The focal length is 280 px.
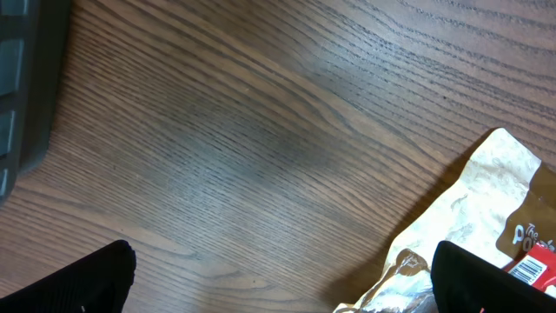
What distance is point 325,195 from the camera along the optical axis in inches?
8.10

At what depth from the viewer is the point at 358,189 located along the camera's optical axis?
203 mm

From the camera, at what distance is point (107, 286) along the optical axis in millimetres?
79

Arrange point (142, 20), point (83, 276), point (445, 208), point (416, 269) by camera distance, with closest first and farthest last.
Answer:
point (83, 276), point (142, 20), point (445, 208), point (416, 269)

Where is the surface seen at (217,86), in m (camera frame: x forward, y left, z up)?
(0.178, 0.038, 0.045)

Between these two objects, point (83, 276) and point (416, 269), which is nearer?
point (83, 276)

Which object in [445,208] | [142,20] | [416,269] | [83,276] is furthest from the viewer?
[416,269]

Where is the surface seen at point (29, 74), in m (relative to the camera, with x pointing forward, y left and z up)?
(0.146, 0.129, 0.044)

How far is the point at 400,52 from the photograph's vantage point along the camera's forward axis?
16.7 centimetres

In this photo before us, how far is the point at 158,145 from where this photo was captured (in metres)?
0.20

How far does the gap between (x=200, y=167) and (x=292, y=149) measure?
0.219 ft

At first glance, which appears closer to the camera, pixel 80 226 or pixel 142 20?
pixel 142 20

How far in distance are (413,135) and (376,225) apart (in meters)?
0.07

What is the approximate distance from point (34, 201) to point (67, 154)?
2.20 inches

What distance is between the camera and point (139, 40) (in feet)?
0.55

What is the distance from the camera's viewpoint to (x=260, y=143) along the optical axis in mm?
192

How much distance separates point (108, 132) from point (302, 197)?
14.4 cm

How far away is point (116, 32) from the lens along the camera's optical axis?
0.17 meters

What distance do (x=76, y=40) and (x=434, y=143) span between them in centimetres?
23.6

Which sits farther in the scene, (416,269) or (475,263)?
(416,269)

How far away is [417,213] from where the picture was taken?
20.9 centimetres

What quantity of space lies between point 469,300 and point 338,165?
0.12 m

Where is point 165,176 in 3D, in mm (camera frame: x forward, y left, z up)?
(205, 81, -13)
